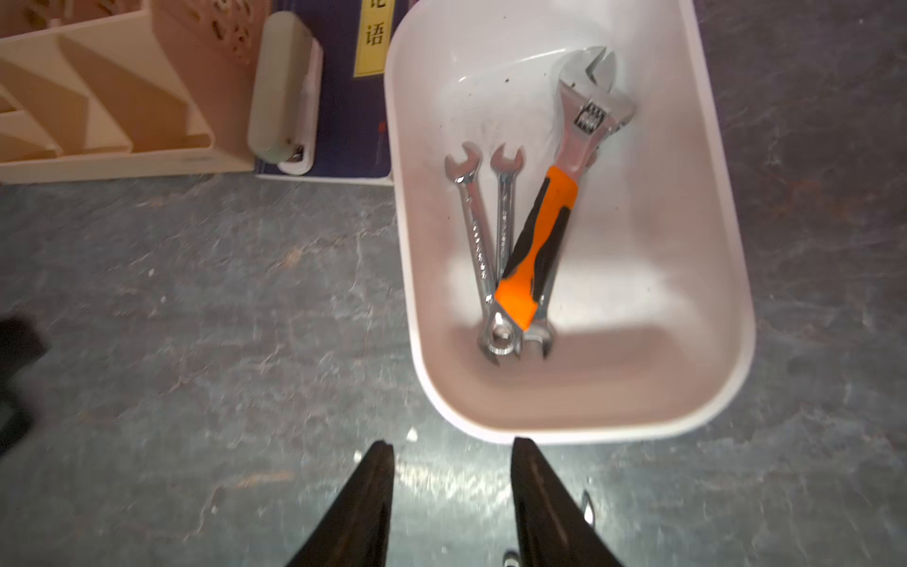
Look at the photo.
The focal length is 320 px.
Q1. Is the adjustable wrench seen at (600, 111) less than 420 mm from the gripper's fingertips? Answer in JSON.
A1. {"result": true}

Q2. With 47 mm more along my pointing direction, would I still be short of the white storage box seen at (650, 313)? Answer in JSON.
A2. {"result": true}

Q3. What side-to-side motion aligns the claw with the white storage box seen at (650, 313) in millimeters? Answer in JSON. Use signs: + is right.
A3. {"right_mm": 131}

